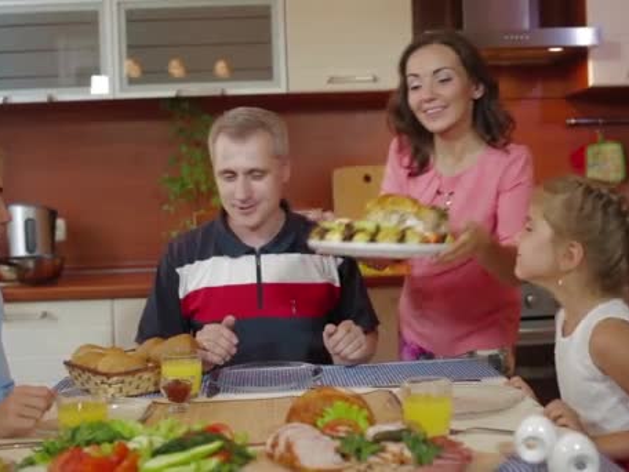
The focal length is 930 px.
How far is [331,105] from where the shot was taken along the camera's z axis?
11.2ft

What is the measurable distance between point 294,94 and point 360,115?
12.2 inches

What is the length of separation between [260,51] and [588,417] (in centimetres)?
198

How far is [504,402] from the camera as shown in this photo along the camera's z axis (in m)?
1.33

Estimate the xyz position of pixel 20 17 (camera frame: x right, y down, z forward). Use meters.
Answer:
(-0.98, -0.73, 3.12)

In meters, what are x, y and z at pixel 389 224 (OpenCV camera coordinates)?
(0.14, -0.02, 1.72)

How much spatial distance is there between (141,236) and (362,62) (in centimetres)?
106

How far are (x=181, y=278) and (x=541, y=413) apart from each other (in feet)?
2.76

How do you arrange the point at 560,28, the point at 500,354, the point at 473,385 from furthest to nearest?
1. the point at 560,28
2. the point at 500,354
3. the point at 473,385

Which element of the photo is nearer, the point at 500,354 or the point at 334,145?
the point at 500,354

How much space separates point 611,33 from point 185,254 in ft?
6.04

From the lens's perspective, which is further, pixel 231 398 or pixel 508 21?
pixel 508 21

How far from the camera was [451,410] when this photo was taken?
4.14ft

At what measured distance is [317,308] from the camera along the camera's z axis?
6.07ft

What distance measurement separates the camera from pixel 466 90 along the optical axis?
1928 mm

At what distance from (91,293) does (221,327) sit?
4.48ft

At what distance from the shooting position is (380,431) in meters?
1.05

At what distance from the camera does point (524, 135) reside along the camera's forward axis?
11.3 ft

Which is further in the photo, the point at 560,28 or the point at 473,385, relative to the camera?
the point at 560,28

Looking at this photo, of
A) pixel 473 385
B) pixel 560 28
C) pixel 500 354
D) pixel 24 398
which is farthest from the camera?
pixel 560 28

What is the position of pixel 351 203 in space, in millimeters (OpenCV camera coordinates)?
(130, -115, 3306)

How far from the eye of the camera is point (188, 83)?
10.2 feet

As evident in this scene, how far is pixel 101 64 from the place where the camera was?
3.09m
